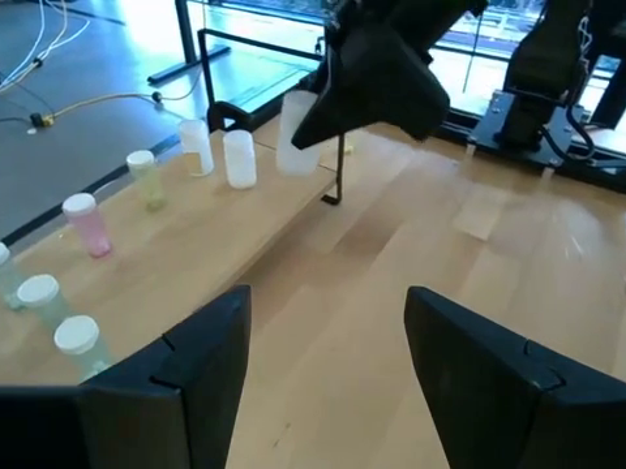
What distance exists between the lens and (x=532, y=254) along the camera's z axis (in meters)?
0.488

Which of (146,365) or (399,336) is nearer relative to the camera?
(146,365)

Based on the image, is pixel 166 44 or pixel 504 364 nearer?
pixel 504 364

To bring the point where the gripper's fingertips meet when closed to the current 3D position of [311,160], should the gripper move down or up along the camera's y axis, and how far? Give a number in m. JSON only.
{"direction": "up", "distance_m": 0.078}

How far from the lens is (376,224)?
1.696 feet

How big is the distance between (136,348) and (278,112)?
1.630 ft

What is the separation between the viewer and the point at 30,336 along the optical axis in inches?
13.20

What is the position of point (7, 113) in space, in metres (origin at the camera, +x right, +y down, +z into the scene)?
(-1.880, -0.742, 2.471)

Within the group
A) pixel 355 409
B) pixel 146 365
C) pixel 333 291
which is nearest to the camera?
pixel 146 365

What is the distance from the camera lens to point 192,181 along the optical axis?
1.623ft

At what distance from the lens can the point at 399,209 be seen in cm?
54.2

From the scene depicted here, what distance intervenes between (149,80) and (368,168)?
2.662m

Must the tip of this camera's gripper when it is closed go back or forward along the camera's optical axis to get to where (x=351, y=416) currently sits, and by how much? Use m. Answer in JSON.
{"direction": "forward", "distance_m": 0.233}

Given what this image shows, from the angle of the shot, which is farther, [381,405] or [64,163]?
[64,163]

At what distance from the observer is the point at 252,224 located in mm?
443

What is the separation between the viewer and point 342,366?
0.377 m

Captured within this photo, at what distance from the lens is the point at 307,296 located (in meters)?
0.433

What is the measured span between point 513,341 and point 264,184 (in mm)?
435

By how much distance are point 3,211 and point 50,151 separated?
19.70 inches

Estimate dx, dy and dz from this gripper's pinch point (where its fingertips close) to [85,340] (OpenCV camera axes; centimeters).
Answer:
(-15.3, 4.9, 15.6)

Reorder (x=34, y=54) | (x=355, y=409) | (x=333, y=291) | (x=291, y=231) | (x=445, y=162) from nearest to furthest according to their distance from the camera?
(x=355, y=409), (x=333, y=291), (x=291, y=231), (x=445, y=162), (x=34, y=54)

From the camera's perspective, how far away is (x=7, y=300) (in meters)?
0.350

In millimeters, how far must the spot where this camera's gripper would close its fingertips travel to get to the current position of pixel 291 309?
318

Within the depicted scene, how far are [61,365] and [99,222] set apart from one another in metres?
0.137

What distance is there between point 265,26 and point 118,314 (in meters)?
3.527

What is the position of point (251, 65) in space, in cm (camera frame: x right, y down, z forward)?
(-45.4, -122.8, 305.1)

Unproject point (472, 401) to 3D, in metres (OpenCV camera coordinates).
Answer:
(0.028, 0.029, 0.075)
